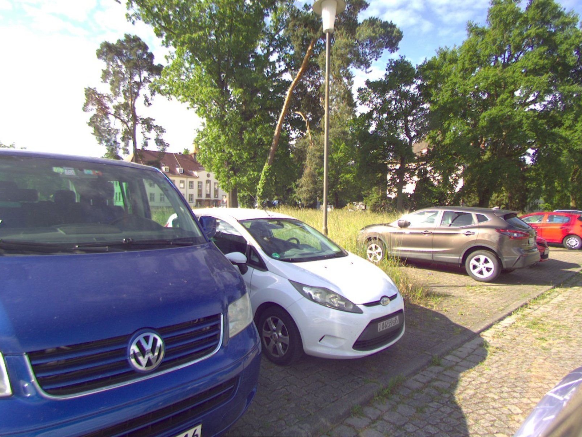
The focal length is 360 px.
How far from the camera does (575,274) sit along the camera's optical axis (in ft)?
30.4

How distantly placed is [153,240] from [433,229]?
7.86 m

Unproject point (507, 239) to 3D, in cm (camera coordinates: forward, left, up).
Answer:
(787, -453, -43)

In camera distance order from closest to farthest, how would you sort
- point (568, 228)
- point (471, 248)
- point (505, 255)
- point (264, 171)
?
1. point (505, 255)
2. point (471, 248)
3. point (568, 228)
4. point (264, 171)

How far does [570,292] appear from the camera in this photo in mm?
7322

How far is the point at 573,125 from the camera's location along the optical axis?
45.4m

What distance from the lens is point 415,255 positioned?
924cm

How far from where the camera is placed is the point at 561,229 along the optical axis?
15.8 metres

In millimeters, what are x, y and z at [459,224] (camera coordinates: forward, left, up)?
(8565, -3851, -137)

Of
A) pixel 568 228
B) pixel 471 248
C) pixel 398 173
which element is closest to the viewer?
pixel 471 248

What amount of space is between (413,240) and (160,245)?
7.90m

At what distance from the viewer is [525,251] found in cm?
776

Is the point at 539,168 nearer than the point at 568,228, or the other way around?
the point at 568,228

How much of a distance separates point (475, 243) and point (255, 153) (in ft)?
98.3

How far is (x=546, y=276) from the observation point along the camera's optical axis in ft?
28.5

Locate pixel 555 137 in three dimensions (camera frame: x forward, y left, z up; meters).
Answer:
(39.45, -27.54, 8.12)

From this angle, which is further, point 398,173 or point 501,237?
point 398,173

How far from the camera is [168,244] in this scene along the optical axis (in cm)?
238

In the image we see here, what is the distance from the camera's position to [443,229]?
879 cm

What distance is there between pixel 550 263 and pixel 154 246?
472 inches

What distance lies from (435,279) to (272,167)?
27.3 metres

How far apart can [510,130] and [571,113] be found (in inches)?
238
